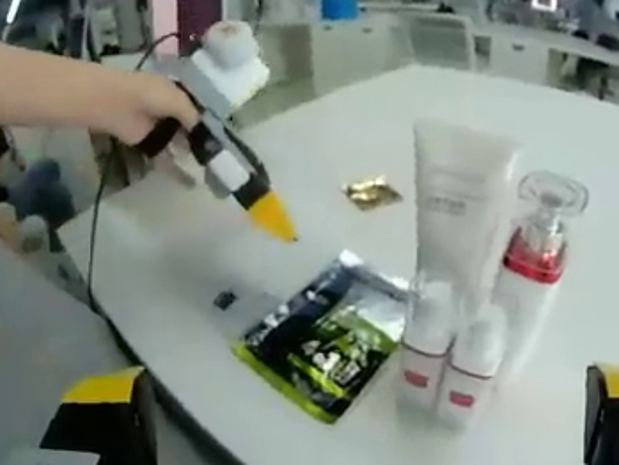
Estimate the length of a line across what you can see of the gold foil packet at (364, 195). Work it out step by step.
True size ~ 6.6 cm
Edge pixels: (347, 199), (394, 189)
Apparent size = sqrt((394 - 347)**2 + (199 - 189)**2) = 48 px
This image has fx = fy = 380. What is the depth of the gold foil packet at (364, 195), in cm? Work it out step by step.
Distance = focal length * true size / apparent size = 380 * 6.6 / 48 = 52.2 cm
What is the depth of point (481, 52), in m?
2.27
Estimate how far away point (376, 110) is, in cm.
81.1
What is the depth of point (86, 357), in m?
0.26
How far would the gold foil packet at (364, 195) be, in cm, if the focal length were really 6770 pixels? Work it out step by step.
Distance = focal length * true size / apparent size = 6770 * 6.6 / 48 = 930.9 cm
